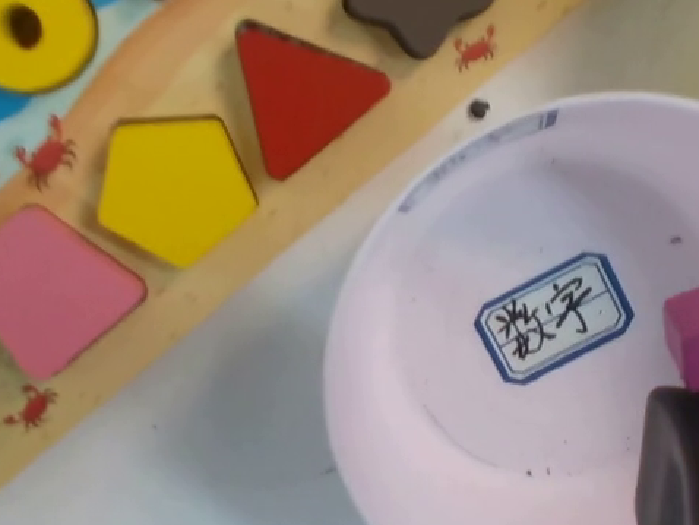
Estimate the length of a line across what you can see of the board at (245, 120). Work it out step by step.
True size: about 6.1 cm
Endpoints: (155, 10), (324, 215)
Apparent size = sqrt((324 - 155)^2 + (215 - 10)^2) = 266 px
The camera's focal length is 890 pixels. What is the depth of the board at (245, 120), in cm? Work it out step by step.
Depth = focal length * true size / apparent size = 890 * 6.1 / 266 = 20.4 cm
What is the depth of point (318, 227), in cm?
22.2
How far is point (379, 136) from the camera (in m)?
0.21
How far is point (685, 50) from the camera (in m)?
0.22
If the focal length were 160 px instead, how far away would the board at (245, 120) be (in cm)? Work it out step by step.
Depth = focal length * true size / apparent size = 160 * 6.1 / 266 = 3.7 cm
